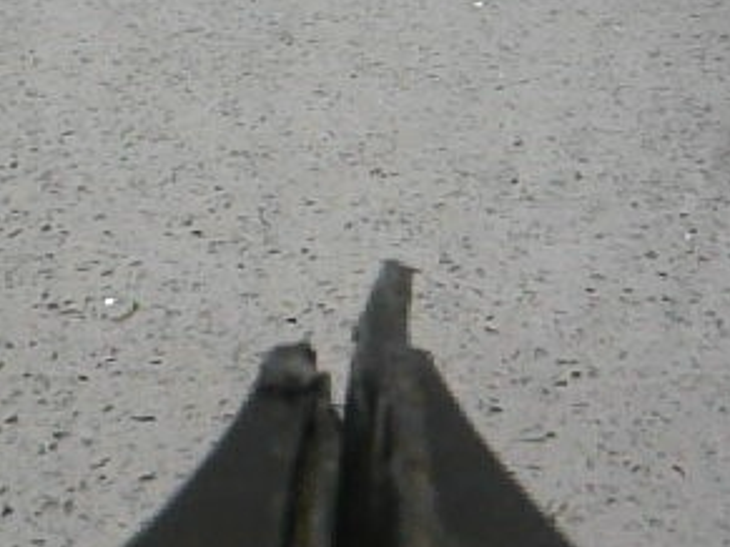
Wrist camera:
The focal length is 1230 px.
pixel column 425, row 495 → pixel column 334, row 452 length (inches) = 1.0
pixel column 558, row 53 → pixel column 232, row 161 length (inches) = 4.7
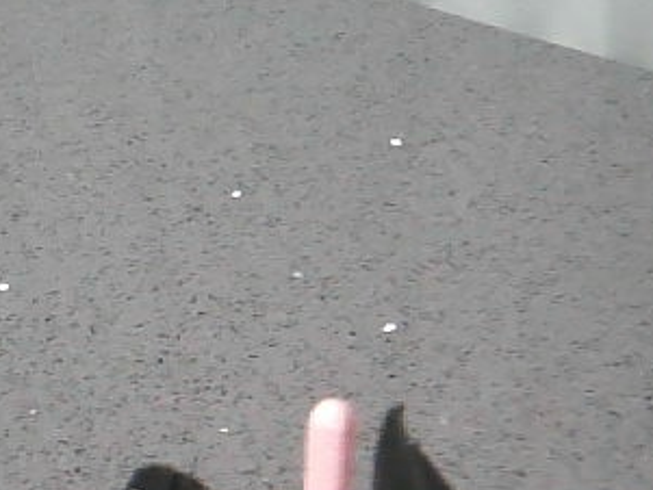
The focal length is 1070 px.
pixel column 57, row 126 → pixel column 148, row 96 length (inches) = 2.3
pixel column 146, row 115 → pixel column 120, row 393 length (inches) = 8.7
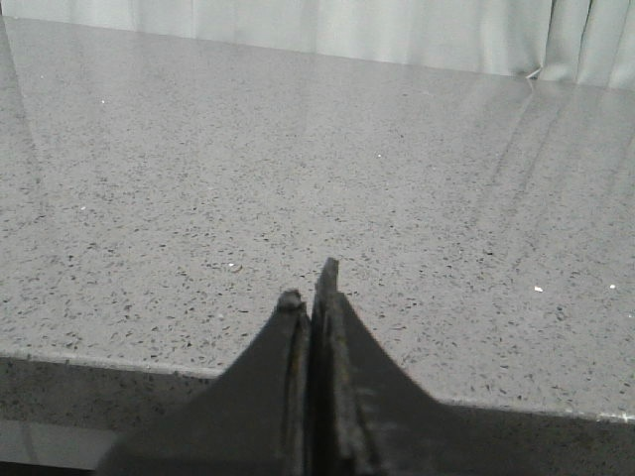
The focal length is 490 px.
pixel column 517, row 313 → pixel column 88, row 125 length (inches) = 13.5
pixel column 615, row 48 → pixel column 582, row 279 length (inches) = 23.9
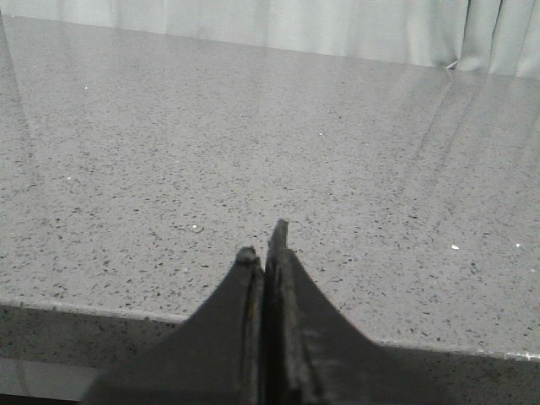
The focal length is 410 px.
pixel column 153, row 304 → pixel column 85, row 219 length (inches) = 3.2
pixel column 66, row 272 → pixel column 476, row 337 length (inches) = 7.8
